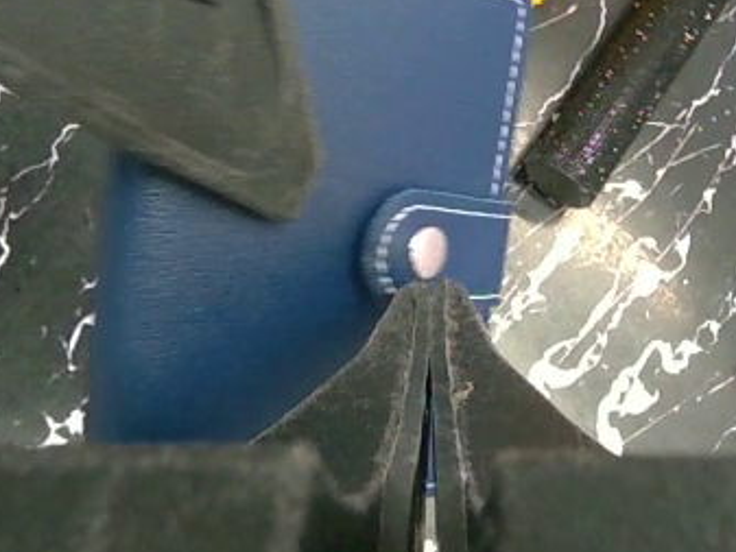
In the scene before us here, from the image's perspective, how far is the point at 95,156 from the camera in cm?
39.9

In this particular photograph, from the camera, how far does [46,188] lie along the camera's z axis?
0.393 metres

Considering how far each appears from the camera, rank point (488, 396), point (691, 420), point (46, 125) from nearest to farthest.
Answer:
1. point (488, 396)
2. point (46, 125)
3. point (691, 420)

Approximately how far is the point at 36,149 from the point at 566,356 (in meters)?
0.269

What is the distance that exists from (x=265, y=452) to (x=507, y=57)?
0.445 ft

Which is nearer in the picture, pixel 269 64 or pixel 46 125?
pixel 269 64

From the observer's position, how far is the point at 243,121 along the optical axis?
0.125 m

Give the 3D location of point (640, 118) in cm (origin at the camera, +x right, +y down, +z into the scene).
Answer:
(13.7, -7.9, 41.6)

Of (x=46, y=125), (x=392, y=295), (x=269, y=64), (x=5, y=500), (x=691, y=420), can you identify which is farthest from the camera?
(x=691, y=420)

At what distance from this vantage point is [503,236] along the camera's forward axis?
0.549 ft

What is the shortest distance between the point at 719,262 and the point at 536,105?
0.431ft

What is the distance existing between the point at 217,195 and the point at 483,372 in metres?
0.053

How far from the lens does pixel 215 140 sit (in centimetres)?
12.3

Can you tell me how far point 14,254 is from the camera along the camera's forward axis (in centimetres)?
38.8

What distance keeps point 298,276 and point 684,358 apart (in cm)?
34.7

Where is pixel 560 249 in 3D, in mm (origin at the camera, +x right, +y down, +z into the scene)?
(99, -14, 435)

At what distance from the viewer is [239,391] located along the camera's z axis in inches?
5.61

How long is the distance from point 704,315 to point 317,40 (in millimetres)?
366

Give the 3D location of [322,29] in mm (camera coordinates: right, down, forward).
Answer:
(-7, -40, 135)

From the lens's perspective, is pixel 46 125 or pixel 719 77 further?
pixel 719 77

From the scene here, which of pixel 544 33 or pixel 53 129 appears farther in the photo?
pixel 544 33

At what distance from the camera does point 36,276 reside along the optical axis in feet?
1.273

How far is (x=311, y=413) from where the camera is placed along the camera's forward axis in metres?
0.093
